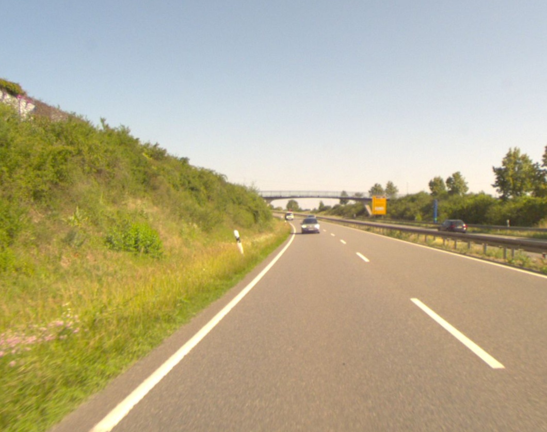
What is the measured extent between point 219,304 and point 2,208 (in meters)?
5.94

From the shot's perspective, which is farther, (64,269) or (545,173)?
(545,173)

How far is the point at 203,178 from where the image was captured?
50.9 meters

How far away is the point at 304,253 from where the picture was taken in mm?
21860

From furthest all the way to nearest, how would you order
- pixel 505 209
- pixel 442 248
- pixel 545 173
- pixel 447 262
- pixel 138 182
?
pixel 505 209 > pixel 545 173 > pixel 138 182 > pixel 442 248 > pixel 447 262

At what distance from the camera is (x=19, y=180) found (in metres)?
13.9

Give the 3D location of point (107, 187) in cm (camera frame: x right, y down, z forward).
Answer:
(-730, -122, 2188)

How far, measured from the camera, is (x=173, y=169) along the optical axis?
1443 inches

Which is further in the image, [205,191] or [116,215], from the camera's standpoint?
[205,191]

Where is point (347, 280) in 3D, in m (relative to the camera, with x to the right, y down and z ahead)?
(2.01, 1.72, 12.29)

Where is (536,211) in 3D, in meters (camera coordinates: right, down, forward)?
(26.28, -0.41, 44.32)

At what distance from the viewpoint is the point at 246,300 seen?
10051mm

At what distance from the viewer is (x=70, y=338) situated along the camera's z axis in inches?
230

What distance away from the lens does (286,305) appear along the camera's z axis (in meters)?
9.05

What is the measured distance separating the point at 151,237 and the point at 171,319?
10.4m

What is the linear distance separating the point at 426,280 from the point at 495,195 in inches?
2318

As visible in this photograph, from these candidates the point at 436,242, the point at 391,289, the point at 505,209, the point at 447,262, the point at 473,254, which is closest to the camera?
the point at 391,289

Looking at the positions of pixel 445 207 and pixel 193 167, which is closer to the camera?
pixel 193 167

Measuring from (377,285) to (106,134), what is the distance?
23407mm

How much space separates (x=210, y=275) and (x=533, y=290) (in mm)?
7806

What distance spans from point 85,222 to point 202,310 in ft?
31.6

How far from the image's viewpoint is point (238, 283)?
1237 cm

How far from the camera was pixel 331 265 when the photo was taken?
648 inches
